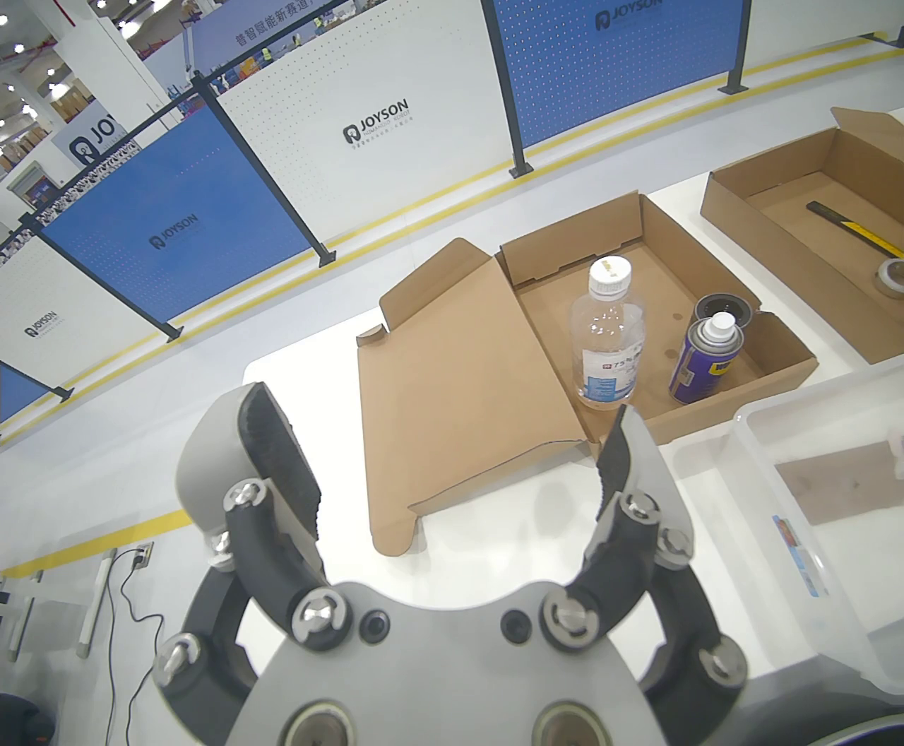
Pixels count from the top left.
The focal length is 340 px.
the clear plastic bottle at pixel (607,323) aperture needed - 6 centimeters.
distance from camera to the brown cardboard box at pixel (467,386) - 42 centimeters.
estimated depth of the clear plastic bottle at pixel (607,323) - 28 centimeters.
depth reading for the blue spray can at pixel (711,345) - 29 centimeters.
